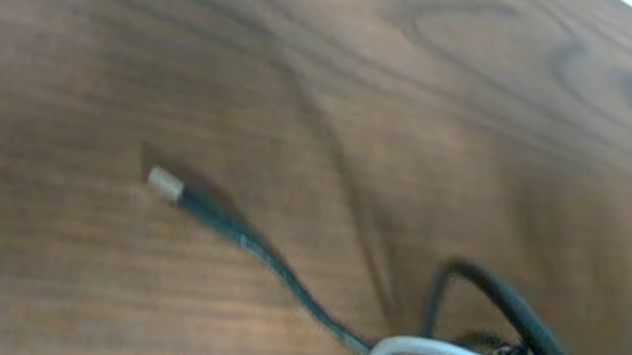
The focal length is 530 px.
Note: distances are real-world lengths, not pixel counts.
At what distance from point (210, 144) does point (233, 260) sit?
0.155ft

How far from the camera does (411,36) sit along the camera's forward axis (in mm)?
287

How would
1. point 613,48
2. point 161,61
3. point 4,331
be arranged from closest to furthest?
point 4,331
point 161,61
point 613,48

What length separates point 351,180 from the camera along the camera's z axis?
248 mm

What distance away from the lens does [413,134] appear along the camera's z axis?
0.899 feet

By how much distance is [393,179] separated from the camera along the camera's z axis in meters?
0.261

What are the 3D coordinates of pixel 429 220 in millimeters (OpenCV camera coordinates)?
(58, 22, 268)

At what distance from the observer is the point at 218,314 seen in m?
0.204

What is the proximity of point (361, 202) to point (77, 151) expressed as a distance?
0.397 ft

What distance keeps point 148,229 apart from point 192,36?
8.0 centimetres

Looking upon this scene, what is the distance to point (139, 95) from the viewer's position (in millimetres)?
205

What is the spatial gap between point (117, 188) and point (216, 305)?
57 millimetres

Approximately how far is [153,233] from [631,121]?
36.8 cm

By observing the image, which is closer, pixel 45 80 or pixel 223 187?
pixel 45 80

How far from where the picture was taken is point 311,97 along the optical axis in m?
0.245

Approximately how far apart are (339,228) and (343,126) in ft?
0.158

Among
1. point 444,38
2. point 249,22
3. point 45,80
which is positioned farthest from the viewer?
point 444,38

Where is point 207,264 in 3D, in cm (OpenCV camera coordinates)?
(-4.1, 3.3, 20.6)

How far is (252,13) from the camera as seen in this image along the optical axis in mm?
238

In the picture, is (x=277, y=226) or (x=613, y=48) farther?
(x=613, y=48)

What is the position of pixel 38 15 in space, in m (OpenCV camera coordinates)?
(-0.096, -0.056, 0.193)

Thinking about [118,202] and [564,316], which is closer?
[118,202]

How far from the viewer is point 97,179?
192 mm
